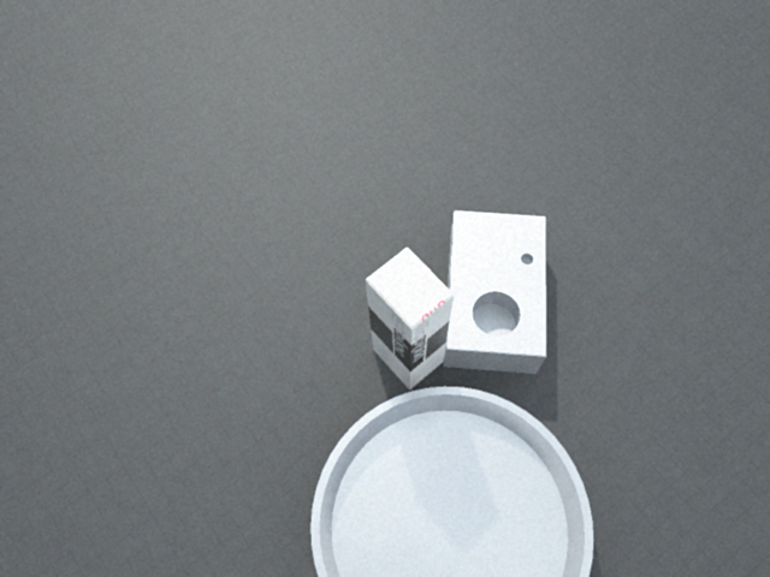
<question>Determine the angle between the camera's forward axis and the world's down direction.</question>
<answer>24 deg</answer>
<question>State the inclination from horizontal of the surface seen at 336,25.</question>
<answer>0 deg</answer>
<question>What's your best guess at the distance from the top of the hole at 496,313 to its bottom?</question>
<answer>0.014 m</answer>
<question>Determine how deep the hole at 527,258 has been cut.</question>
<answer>0.005 m</answer>
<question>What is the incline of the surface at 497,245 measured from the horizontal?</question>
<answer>0 deg</answer>
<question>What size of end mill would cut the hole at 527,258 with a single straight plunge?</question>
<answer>0.006 m</answer>
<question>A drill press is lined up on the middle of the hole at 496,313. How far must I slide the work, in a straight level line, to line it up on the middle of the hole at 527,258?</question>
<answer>0.030 m</answer>
